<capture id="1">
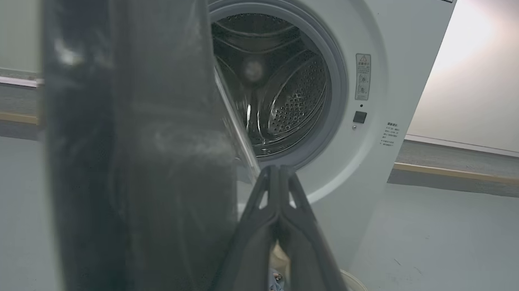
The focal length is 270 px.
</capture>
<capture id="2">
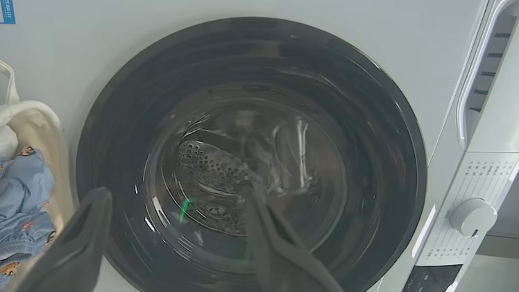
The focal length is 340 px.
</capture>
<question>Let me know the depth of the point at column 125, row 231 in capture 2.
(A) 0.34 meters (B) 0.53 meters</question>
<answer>B</answer>
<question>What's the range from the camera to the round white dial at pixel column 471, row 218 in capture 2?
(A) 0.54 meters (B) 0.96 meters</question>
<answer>A</answer>
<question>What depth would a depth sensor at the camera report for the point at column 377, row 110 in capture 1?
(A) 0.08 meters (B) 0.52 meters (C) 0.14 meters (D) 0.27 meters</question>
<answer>B</answer>
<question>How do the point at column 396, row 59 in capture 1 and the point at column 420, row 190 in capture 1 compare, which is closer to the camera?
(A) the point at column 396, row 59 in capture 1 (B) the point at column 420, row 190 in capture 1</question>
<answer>A</answer>
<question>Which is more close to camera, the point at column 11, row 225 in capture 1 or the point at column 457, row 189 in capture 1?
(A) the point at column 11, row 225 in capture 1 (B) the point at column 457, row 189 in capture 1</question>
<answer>A</answer>
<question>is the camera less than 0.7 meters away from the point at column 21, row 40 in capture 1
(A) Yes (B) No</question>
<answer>B</answer>
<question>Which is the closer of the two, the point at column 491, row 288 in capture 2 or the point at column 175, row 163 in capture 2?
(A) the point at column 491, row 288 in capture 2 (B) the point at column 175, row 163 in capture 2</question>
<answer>B</answer>
